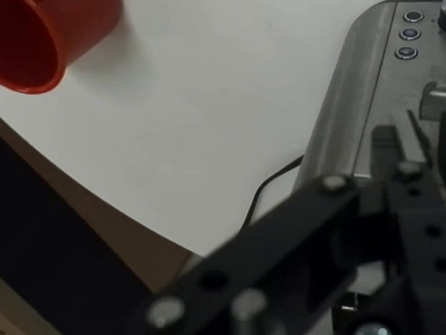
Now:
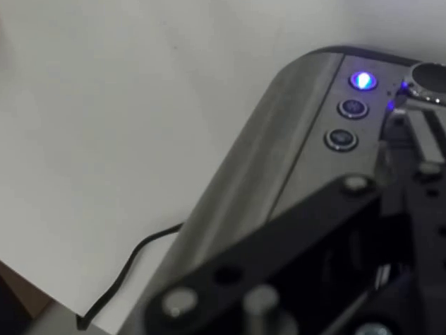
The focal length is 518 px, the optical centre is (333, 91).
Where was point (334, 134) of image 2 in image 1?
[401, 50]
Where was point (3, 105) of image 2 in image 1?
[143, 98]
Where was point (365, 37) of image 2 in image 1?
out of view
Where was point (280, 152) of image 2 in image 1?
[368, 67]
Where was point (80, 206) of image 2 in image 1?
[210, 168]
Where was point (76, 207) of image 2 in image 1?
[207, 169]
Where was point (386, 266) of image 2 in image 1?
on the gripper
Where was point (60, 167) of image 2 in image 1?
[191, 139]
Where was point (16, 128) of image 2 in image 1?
[155, 114]
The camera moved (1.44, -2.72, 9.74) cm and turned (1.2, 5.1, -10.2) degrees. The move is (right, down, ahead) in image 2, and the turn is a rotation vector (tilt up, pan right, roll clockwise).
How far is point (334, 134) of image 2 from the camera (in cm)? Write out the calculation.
Match in image 1: (401, 50)
Lens distortion: small
Corrected for the turn = (401, 50) rotated by (-1.2, -5.1, 10.2) degrees = (360, 70)
Parallax in y = 70 - 134 = -64 px
Pixels from centre = 70 - 91 = -21 px
Depth = (focal length · move down - pixels from centre · move ahead) / parallax = (518 · (-2.72) - (-21) · 9.74) / (-64) = (-1408.96 - (-204.54)) / (-64) = -1204.42 / (-64) = 18.8 cm
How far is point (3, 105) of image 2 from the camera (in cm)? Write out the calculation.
Match in image 1: (143, 98)
Lens distortion: small
Corrected for the turn = (143, 98) rotated by (-1.2, -5.1, 10.2) degrees = (90, 70)
Parallax in x = 90 - 3 = 87 px
Pixels from centre = 90 - 333 = -243 px
Depth = (focal length · move right - pixels from centre · move ahead) / parallax = (518 · 1.44 - (-243) · 9.74) / 87 = (745.92 - (-2366.82)) / 87 = 3112.74 / 87 = 35.8 cm
